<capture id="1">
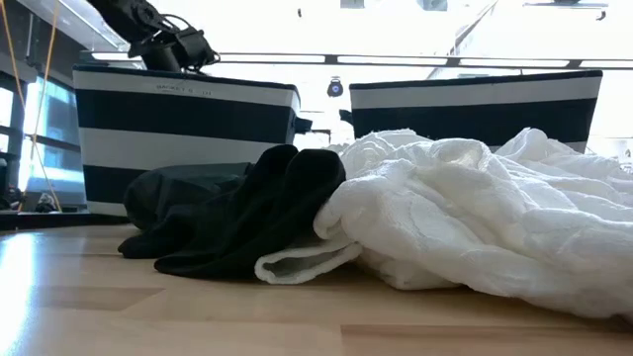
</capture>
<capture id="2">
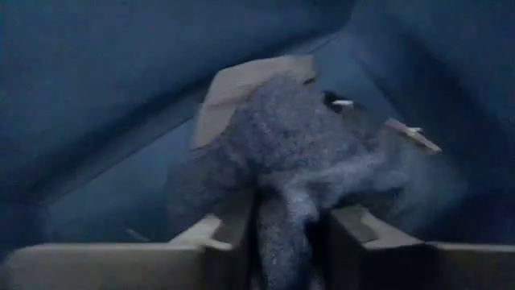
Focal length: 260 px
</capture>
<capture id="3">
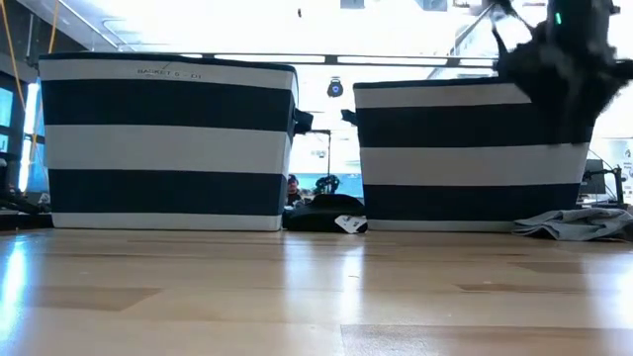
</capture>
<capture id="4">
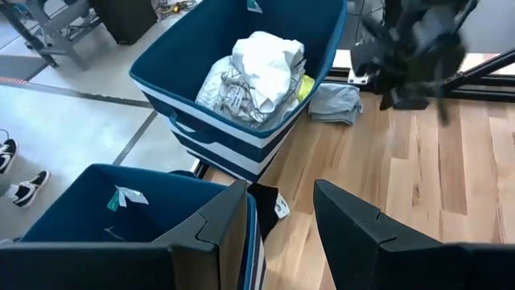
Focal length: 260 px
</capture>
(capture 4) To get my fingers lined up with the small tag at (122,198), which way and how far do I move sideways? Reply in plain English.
227 mm to the left.
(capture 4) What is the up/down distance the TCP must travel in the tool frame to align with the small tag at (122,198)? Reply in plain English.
Estimate: 160 mm down.
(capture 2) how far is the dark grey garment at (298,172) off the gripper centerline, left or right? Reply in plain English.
My estimate is 3 mm to the right.
